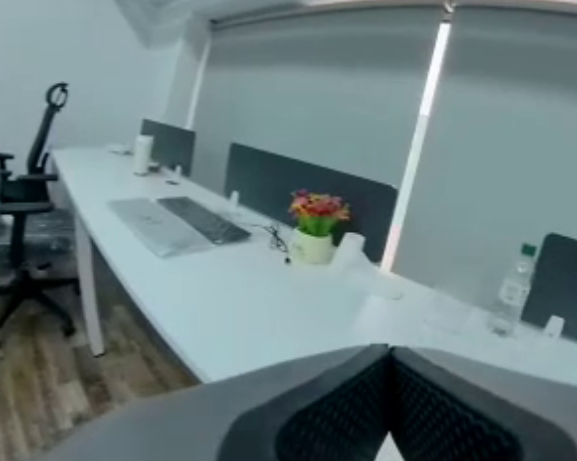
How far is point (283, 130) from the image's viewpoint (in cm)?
151.2

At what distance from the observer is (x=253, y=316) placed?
0.570 m

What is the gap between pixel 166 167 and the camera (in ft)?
5.603

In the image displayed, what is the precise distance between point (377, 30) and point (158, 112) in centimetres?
168.3

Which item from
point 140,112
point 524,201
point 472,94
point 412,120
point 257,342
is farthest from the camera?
point 140,112

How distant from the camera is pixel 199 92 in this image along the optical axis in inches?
83.37

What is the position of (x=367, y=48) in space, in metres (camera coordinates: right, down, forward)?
(0.298, -0.786, 1.128)

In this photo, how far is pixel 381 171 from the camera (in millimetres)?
1135

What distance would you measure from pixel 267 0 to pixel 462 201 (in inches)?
58.99

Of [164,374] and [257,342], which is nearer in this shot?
[257,342]

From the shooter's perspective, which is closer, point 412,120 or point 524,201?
point 524,201

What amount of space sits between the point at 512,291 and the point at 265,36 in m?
1.780

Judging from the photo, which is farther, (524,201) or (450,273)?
(450,273)

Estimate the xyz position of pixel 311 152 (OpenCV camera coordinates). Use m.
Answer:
(0.097, -0.367, 1.388)

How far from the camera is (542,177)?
706 mm

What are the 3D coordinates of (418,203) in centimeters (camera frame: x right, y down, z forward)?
(47.6, -9.7, 103.4)

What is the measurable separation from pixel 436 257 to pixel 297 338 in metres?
0.714

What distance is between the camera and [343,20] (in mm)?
1205

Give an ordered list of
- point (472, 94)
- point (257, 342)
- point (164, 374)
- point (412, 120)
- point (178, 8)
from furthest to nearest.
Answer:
point (178, 8) → point (164, 374) → point (412, 120) → point (472, 94) → point (257, 342)

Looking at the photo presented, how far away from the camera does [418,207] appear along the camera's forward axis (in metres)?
1.036

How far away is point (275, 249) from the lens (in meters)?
0.905

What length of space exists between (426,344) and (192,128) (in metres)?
2.165

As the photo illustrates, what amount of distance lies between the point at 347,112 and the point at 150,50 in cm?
209.6
